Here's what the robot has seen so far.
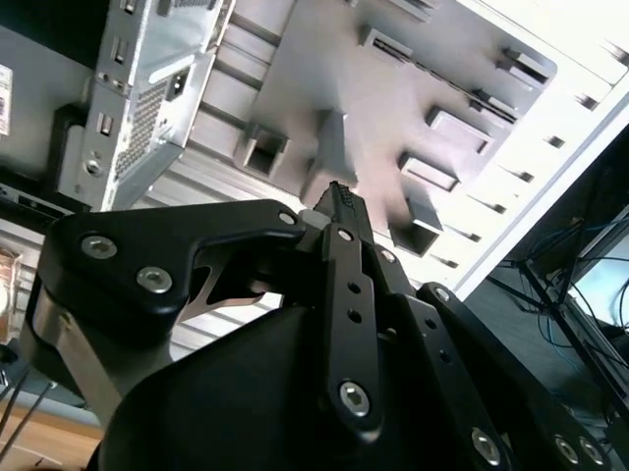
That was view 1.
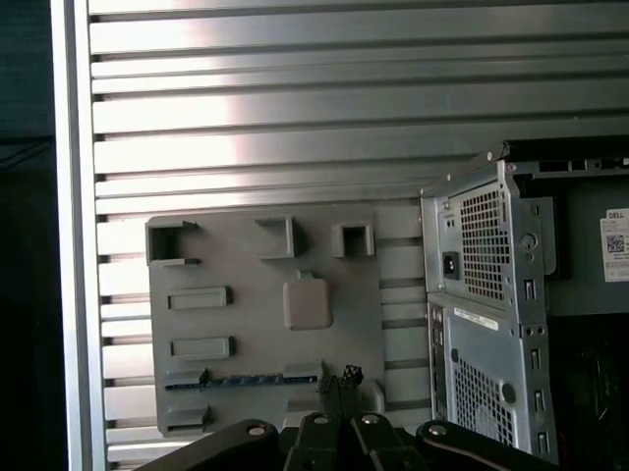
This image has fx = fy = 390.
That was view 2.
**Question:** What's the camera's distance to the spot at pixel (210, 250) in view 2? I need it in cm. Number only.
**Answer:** 37.0

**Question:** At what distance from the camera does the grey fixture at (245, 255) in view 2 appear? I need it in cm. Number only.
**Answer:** 37.0

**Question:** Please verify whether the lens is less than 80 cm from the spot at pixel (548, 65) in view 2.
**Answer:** yes

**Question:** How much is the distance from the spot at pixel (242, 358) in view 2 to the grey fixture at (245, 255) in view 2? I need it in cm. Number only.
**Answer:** 9.6

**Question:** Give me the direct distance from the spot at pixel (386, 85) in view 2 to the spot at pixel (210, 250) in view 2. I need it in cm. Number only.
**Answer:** 23.6

